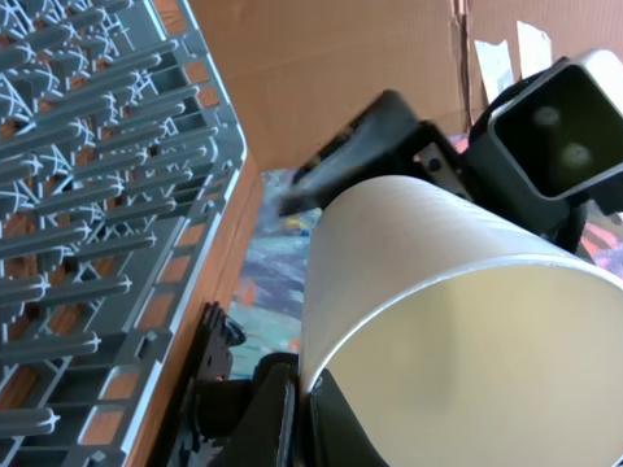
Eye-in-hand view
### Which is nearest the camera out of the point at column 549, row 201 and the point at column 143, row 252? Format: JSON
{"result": "point at column 549, row 201"}

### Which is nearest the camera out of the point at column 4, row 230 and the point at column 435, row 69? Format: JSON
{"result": "point at column 4, row 230"}

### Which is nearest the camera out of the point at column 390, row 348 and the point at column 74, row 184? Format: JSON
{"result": "point at column 390, row 348"}

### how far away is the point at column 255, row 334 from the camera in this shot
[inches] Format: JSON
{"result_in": 46.9}

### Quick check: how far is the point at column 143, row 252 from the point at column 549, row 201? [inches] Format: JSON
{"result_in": 14.9}

